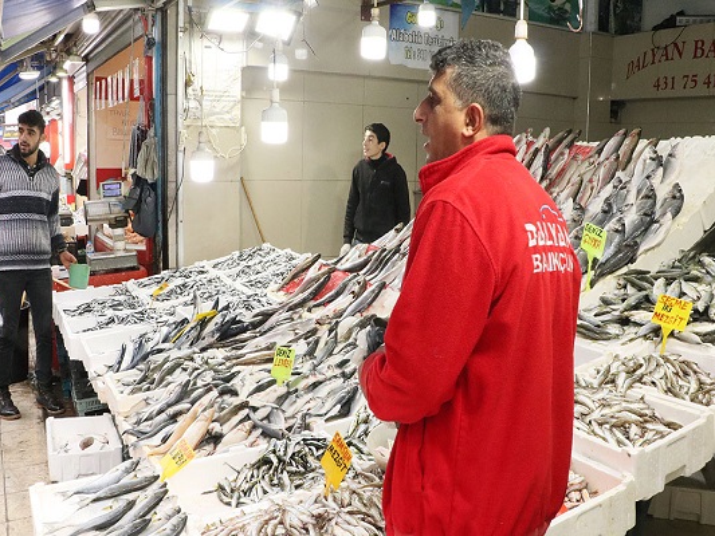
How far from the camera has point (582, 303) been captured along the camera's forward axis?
15.1 ft

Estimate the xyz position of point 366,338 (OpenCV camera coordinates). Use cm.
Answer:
(3, 20, 205)

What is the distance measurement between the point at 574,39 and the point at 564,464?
39.9 feet

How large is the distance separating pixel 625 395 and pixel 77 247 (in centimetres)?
711

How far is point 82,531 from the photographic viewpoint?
8.48 ft

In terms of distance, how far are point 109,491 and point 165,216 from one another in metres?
5.39

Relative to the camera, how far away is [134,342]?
466cm

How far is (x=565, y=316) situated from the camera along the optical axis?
1834mm

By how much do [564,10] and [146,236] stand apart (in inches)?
332

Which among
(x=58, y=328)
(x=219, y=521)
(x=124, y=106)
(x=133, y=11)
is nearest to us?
(x=219, y=521)

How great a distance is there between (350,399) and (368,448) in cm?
49

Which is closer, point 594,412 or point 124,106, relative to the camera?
point 594,412

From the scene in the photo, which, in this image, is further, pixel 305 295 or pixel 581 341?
pixel 305 295

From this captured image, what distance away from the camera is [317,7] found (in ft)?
30.0

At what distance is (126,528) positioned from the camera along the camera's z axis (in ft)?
8.32

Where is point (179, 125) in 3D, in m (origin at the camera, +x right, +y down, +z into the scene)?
(-1.92, -1.54, 7.68)

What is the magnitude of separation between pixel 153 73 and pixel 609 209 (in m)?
5.23

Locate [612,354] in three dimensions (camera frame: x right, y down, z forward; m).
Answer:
(1.37, 0.47, 3.84)

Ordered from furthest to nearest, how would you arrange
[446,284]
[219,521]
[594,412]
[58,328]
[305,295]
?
[58,328] → [305,295] → [594,412] → [219,521] → [446,284]

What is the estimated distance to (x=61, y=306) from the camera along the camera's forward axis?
6.19m

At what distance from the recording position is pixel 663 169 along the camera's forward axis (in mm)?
5340

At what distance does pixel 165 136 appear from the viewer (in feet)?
25.7

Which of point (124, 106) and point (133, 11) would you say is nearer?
point (133, 11)
